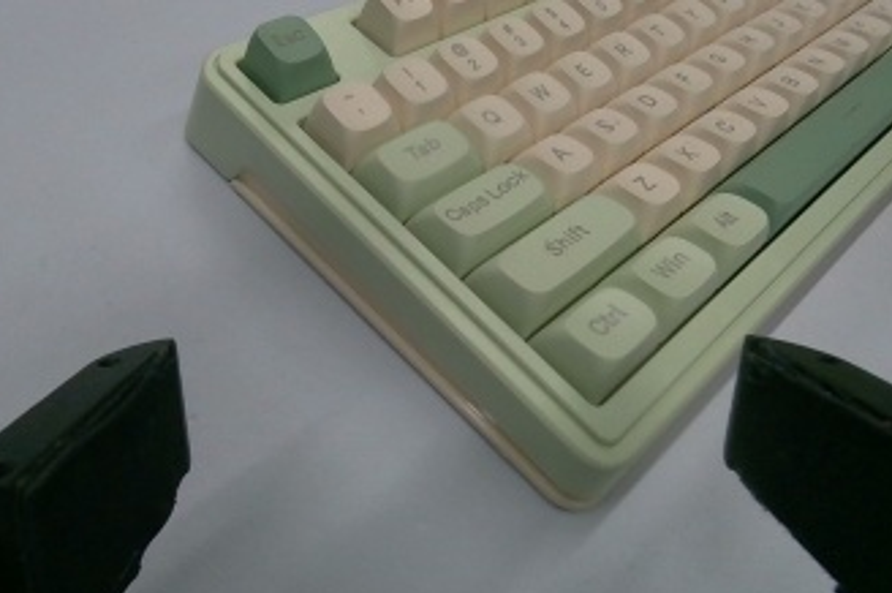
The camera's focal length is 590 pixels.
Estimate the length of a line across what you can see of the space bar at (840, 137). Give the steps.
Actual size ≈ 1.8 cm
Edges: (816, 109), (857, 156)
Size in the image = √((857 - 816)² + (156 - 109)²) = 62 px
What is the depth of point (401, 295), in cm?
12.8
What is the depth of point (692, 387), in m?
0.119
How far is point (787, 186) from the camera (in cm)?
14.6
